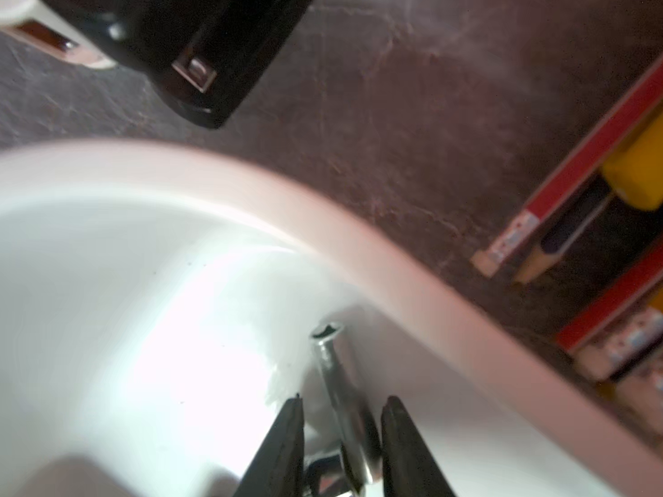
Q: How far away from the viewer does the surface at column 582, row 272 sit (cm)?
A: Around 9.4 cm
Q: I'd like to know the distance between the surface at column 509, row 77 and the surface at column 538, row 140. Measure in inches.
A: Around 0.8 in
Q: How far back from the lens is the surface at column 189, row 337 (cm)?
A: Around 9.9 cm
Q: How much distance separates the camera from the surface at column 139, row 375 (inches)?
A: Around 4.0 in
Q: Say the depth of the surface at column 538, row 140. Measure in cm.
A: Around 9.1 cm
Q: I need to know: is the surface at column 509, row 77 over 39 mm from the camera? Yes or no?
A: Yes
